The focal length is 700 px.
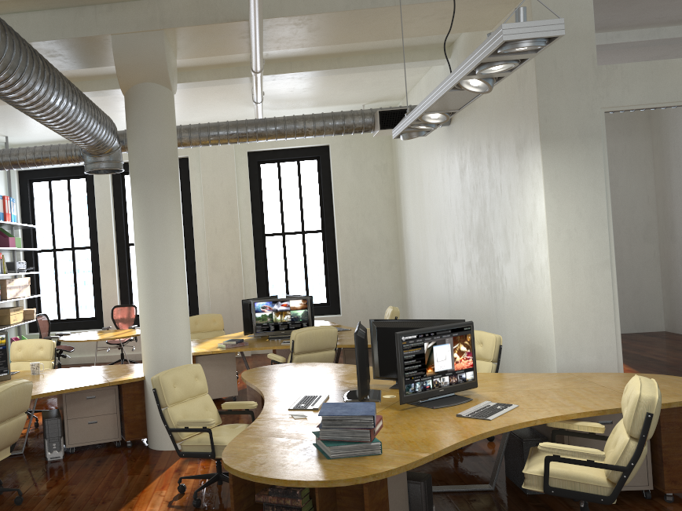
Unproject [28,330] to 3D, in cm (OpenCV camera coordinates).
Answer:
(-622, 152, 1312)

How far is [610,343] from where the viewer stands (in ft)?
22.9

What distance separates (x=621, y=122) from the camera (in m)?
14.2

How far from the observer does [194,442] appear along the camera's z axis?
5244mm

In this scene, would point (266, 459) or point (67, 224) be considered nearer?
point (266, 459)

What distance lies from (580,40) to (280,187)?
768 cm

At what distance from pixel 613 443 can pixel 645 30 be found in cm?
702

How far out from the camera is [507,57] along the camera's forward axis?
4.09 m

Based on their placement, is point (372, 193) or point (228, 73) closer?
point (228, 73)

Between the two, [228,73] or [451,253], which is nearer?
[228,73]

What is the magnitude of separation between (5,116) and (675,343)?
37.9ft

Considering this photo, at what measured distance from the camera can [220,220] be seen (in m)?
13.2

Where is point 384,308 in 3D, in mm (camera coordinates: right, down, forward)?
(796, 1007, 13752)

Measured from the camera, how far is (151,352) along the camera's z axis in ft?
22.3

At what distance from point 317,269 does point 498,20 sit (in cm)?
1448

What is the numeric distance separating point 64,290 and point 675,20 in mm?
15174

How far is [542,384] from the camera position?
5872 mm

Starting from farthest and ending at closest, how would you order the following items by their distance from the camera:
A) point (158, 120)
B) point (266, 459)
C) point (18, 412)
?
point (158, 120) > point (18, 412) > point (266, 459)

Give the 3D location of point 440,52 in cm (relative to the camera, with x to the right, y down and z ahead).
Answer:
(125, -265, 954)

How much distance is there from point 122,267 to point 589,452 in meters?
10.8

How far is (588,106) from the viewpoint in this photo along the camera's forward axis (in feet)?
22.8

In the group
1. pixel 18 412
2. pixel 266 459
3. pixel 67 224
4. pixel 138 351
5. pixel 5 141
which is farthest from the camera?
pixel 67 224

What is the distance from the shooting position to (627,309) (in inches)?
561
